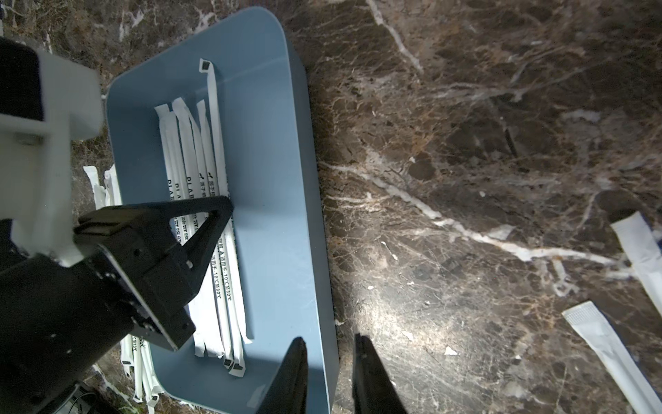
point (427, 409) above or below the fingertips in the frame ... below
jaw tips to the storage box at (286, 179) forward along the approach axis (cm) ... 11.8
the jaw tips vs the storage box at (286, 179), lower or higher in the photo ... lower
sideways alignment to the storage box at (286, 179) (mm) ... left by 35
